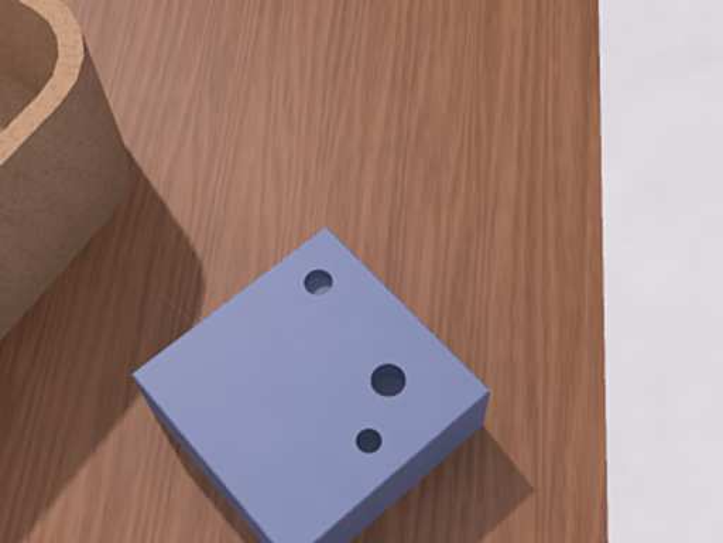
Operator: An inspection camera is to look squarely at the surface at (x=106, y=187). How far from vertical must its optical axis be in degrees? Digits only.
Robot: 90
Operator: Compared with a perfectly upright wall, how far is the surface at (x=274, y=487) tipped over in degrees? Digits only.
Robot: 90
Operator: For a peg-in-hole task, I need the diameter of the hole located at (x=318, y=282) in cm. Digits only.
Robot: 0.9
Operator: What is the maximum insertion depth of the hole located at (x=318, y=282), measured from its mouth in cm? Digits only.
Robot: 0.5
